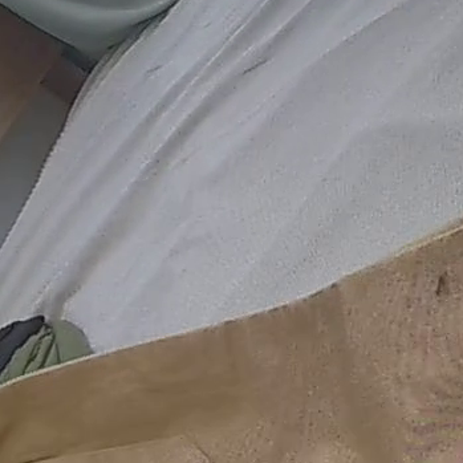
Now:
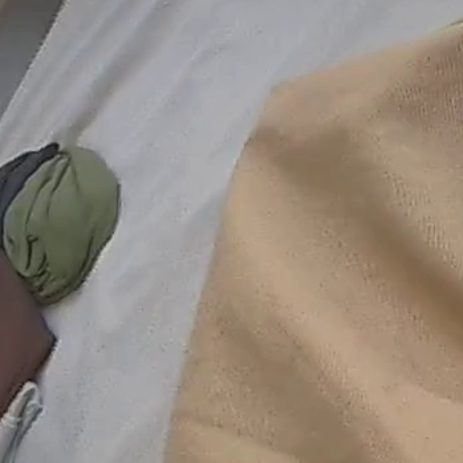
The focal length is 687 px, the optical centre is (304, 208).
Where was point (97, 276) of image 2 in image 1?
out of view
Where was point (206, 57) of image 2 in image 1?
[182, 246]
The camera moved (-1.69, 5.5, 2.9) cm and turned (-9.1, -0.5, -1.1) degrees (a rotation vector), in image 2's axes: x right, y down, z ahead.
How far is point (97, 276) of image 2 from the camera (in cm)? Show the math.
In image 1: out of view, so can't triangulate
Depth ≈ 45.3 cm
